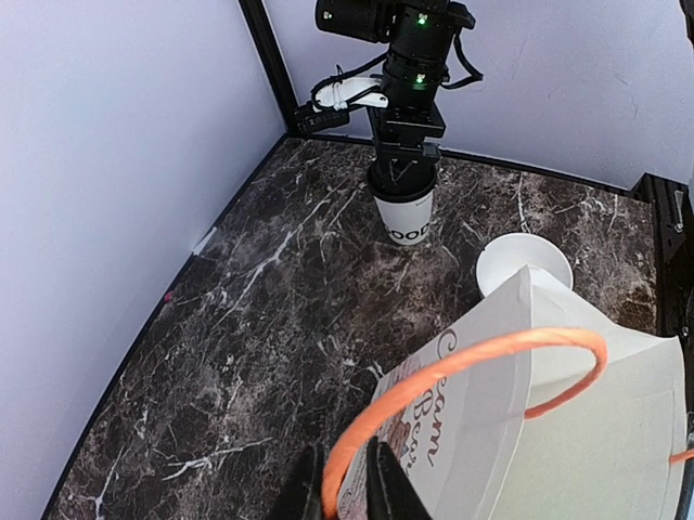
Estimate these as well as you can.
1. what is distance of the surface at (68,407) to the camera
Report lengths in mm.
443 millimeters
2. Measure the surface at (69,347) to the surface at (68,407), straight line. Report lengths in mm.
104 millimeters
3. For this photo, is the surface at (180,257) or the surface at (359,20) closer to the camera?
the surface at (359,20)
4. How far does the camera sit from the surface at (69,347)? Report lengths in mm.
440 millimeters
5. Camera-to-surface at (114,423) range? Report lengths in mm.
454 millimeters
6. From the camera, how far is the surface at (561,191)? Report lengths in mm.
514 millimeters
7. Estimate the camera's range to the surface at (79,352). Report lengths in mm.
456 millimeters
